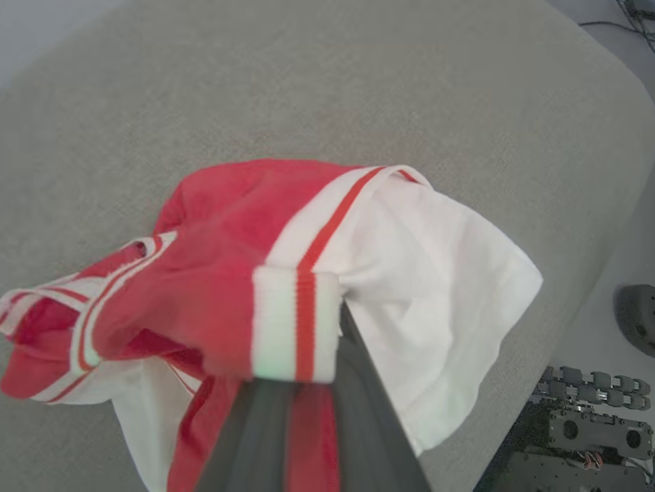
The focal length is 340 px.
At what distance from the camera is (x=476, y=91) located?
0.347m

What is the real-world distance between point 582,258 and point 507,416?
0.515 feet

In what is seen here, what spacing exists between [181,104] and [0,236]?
0.169m

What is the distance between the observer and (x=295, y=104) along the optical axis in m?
0.296

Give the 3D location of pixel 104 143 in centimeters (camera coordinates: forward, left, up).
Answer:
(26.1, 18.1, 8.3)

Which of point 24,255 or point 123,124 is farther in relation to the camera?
point 123,124

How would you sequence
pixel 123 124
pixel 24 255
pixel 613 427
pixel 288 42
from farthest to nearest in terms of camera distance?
pixel 613 427 → pixel 288 42 → pixel 123 124 → pixel 24 255

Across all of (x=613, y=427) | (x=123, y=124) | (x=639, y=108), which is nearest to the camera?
(x=123, y=124)

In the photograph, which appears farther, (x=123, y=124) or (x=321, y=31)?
(x=321, y=31)

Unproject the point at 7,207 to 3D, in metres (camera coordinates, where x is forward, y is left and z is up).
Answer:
(0.234, 0.240, 0.029)

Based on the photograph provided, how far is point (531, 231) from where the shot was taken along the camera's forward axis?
11.88 inches

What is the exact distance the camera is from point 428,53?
353 mm

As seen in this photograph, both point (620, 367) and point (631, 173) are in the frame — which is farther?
point (620, 367)

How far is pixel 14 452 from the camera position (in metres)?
0.186

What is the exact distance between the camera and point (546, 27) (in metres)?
0.421

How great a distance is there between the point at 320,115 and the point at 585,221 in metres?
0.268

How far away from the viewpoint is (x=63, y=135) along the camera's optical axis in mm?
261

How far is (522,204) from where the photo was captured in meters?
0.309

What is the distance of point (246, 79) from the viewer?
300mm

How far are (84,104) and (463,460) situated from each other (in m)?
0.417

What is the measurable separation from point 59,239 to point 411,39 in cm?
38.0

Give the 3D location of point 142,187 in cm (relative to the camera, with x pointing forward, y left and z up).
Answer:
(24.9, 14.1, 4.4)

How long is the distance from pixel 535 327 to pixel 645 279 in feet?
3.060
